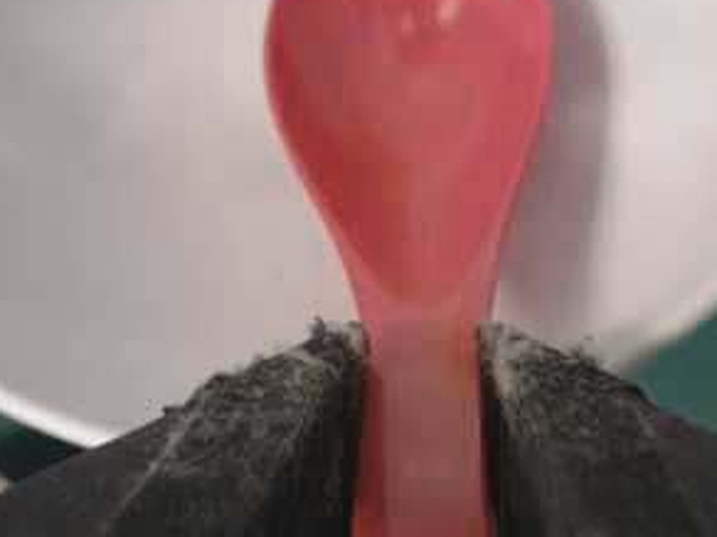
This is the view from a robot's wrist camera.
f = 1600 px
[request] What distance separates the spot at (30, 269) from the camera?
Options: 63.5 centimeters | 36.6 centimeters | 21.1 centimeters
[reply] 21.1 centimeters
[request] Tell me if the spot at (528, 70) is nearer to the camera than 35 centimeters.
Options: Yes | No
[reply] Yes
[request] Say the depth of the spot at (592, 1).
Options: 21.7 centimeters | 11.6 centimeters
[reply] 21.7 centimeters
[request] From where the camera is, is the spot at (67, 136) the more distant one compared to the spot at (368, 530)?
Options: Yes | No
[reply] Yes
